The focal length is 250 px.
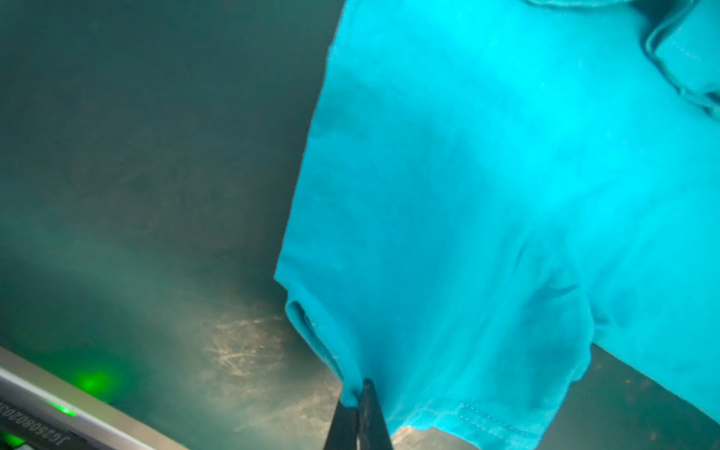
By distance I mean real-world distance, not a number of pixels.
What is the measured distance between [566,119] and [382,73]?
96 millimetres

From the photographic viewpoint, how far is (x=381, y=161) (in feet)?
0.40

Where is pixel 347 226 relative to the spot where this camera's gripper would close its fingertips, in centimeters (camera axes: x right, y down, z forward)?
(-0.4, -5.4, 2.6)

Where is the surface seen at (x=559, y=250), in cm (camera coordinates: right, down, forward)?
(10.5, 0.9, 13.0)

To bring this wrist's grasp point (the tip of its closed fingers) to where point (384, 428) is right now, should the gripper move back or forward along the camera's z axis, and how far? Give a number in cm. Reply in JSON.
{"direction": "back", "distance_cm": 2.5}

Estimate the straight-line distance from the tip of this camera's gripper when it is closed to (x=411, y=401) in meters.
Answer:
0.04

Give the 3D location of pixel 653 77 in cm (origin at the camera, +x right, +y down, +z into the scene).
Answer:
(15.1, -7.4, 12.9)

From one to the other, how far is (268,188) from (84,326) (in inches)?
4.13

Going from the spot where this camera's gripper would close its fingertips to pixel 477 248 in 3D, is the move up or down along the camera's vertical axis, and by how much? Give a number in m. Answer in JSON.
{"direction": "up", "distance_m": 0.043}

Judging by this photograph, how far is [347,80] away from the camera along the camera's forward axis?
0.12m

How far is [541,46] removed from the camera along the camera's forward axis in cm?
12.5

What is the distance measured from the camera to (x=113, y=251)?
0.12 m

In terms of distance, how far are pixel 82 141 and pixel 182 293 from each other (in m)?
0.08

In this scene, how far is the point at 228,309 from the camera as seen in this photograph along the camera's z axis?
12.3 cm

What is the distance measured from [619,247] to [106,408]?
26.9 cm

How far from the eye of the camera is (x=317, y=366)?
0.420ft

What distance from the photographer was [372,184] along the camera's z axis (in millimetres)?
121

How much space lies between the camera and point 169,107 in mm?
115

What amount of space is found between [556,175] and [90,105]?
0.733 feet

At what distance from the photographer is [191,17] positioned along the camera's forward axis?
4.45 inches

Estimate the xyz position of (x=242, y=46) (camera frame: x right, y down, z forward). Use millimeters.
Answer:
(-52, -80, 115)

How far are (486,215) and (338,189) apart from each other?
0.07 meters
